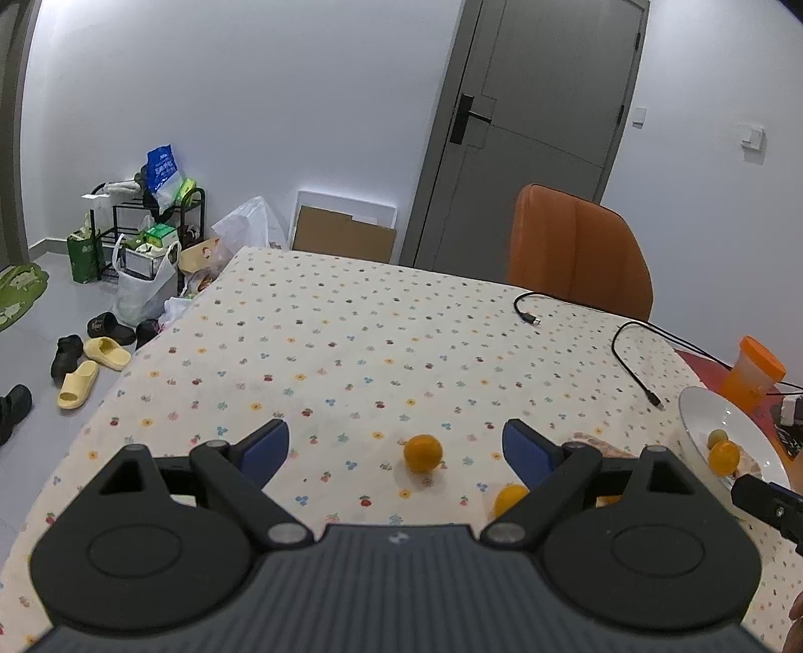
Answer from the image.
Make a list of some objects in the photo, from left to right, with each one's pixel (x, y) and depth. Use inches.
1. yellow slipper: [105, 350], 45.1 in
2. black shoe: [106, 324], 48.4 in
3. white plastic bag: [137, 300], 51.1 in
4. black shoe: [147, 330], 50.9 in
5. black metal rack: [195, 198], 58.8 in
6. brown cardboard box: [196, 257], 57.2 in
7. white plastic bag: [253, 223], 56.1 in
8. brown cardboard box: [318, 231], 63.0 in
9. small orange fruit: [422, 453], 9.0 in
10. small orange fruit: [509, 496], 8.2 in
11. gray door: [545, 90], 51.7 in
12. brown leather chair: [569, 247], 27.2 in

